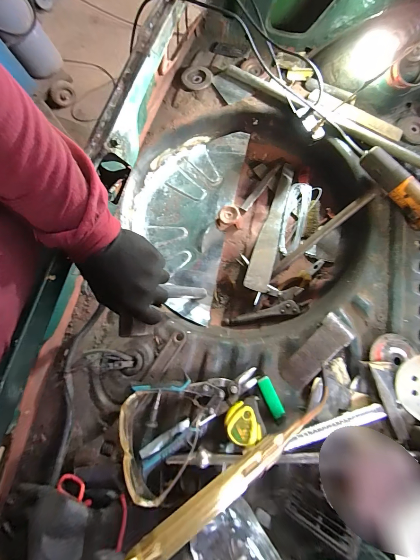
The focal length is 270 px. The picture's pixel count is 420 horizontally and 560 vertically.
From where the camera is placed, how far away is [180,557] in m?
0.510

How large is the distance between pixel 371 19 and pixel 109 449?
1089 mm

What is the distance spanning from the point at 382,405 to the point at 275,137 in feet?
2.338

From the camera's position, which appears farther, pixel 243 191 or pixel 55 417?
pixel 243 191

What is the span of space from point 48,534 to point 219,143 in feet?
2.918

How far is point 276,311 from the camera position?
68.6 centimetres

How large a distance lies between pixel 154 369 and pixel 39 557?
0.268 meters

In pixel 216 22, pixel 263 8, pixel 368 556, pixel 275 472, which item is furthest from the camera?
pixel 216 22

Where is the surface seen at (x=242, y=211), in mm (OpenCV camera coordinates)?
(98, -204, 743)

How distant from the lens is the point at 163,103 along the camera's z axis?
2.347ft

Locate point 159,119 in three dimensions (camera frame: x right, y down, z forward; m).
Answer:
(-0.137, -0.451, 0.702)

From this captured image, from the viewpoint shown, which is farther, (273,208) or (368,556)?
(273,208)

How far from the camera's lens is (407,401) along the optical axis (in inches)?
19.99

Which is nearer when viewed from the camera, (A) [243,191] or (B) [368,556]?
(B) [368,556]

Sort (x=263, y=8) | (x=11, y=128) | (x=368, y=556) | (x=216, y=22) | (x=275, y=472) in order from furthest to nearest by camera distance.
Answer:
(x=216, y=22)
(x=263, y=8)
(x=275, y=472)
(x=368, y=556)
(x=11, y=128)

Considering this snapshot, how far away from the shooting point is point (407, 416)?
51.2cm

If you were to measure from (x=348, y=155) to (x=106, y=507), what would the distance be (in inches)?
34.38

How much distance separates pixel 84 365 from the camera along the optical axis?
0.598 meters

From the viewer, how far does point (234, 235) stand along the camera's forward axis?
0.743 metres

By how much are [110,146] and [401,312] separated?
638 mm

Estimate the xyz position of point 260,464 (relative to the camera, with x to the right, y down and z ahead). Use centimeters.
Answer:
(6.6, 21.7, 36.9)

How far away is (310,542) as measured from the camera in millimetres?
489

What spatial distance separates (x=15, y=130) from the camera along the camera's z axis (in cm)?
24.1
